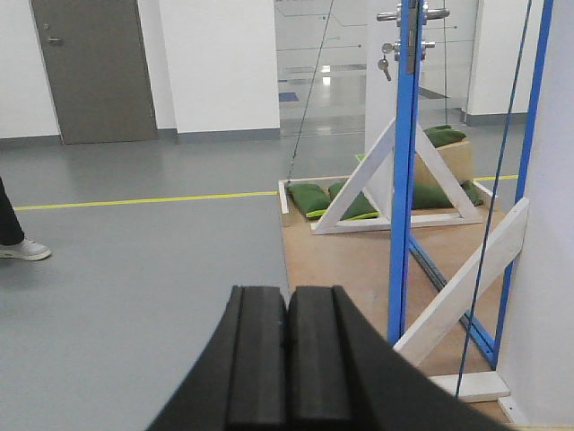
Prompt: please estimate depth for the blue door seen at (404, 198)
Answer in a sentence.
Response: The distance from the camera to the blue door seen at (404, 198) is 3.8 ft.

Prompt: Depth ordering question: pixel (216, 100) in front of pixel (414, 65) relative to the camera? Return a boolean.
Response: False

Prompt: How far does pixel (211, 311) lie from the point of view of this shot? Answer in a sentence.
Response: From where the picture was taken, pixel (211, 311) is about 5.7 ft away.

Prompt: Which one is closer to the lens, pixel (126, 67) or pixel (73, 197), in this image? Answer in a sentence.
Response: Comparing how far pixel (126, 67) and pixel (73, 197) are from the camera, the nearer is pixel (73, 197).

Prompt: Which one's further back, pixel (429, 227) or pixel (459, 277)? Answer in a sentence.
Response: Looking at pixel (429, 227) and pixel (459, 277), the one further back is pixel (429, 227).

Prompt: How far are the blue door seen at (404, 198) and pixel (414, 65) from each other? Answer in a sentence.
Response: distance from the blue door seen at (404, 198) to pixel (414, 65) is roughly 1.1 ft

